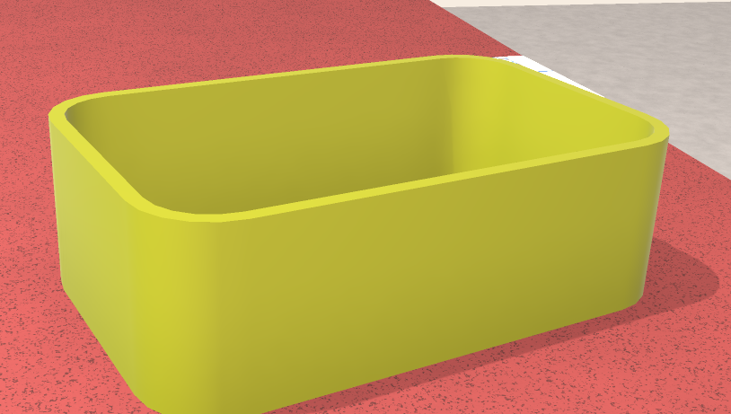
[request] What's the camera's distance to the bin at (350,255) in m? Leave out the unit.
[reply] 0.284
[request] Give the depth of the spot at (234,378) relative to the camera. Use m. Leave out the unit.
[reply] 0.279
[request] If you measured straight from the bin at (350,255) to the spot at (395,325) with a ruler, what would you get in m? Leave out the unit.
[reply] 0.031
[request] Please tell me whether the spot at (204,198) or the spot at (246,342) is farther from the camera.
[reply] spot at (204,198)
